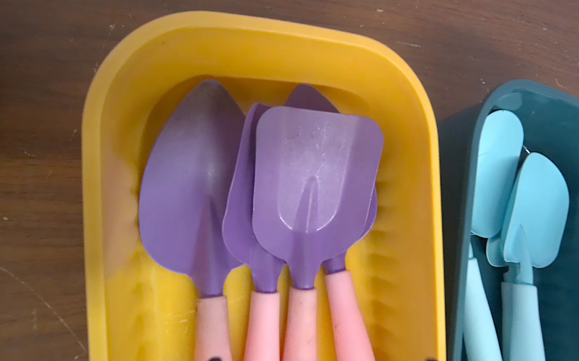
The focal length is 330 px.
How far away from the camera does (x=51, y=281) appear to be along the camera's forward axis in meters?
0.185

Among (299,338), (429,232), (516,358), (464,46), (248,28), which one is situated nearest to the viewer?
(248,28)

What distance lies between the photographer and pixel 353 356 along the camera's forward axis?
0.201 meters

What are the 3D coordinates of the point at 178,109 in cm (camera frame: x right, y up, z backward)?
(-5.8, 3.6, -17.9)

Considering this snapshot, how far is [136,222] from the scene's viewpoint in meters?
0.180

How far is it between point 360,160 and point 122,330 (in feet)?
0.469

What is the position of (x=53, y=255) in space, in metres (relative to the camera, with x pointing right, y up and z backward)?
(-0.122, -0.036, -0.185)

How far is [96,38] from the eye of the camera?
0.191 m

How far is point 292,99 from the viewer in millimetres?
199

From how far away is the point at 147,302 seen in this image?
192mm

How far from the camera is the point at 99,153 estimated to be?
12.7cm

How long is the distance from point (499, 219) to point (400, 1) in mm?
183

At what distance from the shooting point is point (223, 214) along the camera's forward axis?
18.7cm

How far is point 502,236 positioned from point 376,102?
15.1cm

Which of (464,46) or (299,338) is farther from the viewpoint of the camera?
(464,46)

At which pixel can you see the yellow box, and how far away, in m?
(256, 34), 0.144 m

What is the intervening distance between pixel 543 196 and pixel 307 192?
19.9 centimetres

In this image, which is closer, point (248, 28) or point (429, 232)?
point (248, 28)
